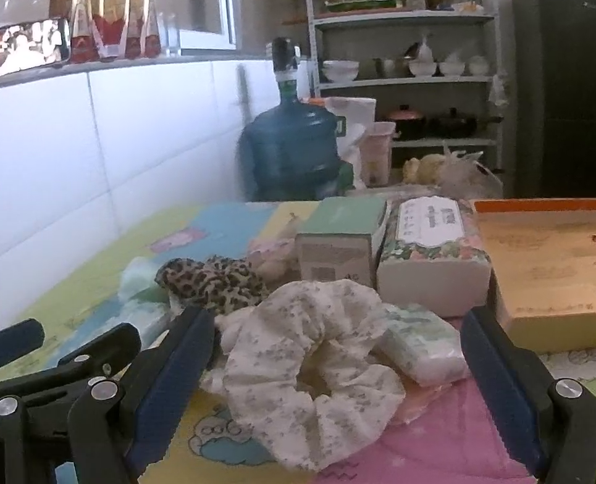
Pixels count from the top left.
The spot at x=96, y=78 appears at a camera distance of 50.3 cm.
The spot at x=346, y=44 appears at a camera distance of 203.8 cm.
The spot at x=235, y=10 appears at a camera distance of 114.5 cm.
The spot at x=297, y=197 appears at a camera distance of 110.5 cm.
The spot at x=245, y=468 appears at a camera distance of 19.3 cm.
